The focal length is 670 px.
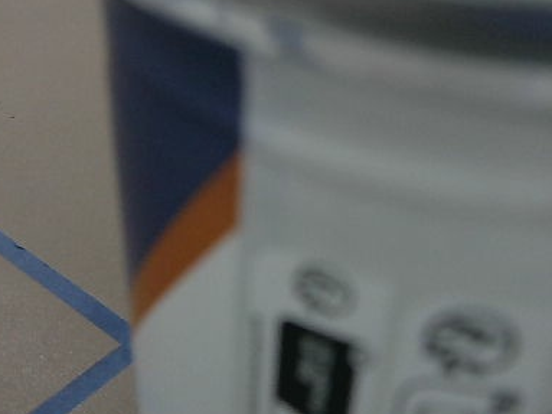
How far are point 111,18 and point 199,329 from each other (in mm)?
67

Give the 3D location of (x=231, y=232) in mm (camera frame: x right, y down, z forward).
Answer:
(-7, 4, 112)

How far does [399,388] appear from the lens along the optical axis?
106 millimetres

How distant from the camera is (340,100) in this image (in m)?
0.106

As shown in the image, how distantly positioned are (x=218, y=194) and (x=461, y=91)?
0.043 m

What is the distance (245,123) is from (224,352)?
0.040 metres

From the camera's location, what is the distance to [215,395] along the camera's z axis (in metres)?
0.123

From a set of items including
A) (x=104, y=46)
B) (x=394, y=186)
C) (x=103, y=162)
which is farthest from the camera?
(x=104, y=46)

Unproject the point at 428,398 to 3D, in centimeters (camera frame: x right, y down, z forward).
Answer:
(2.4, 3.0, 10.7)

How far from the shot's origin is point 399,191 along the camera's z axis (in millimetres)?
102

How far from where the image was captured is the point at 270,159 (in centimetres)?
10.8

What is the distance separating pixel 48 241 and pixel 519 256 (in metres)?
0.267

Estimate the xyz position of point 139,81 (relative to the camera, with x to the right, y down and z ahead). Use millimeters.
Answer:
(-26, -24, 126)

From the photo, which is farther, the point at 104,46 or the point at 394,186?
the point at 104,46

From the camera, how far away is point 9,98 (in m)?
0.427

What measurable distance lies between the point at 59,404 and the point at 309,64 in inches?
7.75

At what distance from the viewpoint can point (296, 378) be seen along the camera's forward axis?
0.362ft

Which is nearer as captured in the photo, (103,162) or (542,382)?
(542,382)

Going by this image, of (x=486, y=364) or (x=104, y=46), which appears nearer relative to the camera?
(x=486, y=364)

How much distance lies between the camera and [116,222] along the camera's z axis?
34.2 cm

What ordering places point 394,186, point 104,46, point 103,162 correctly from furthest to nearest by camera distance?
point 104,46, point 103,162, point 394,186

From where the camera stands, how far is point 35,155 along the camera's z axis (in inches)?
14.98

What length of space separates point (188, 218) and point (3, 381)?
18.0 centimetres
